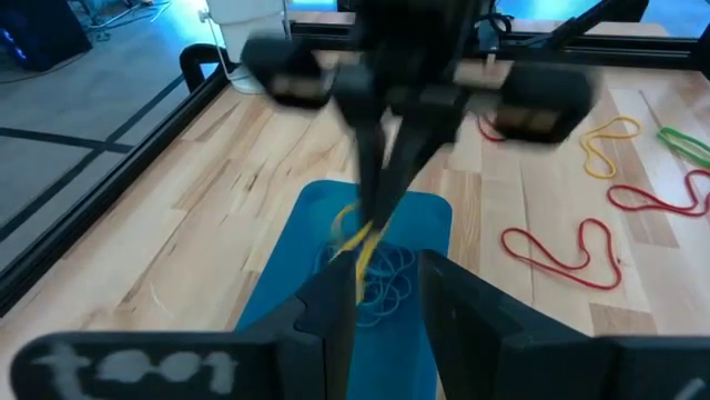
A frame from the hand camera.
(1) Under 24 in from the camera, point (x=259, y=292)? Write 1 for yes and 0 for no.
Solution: 1
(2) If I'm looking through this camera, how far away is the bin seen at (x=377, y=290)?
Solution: Roughly 307 mm.
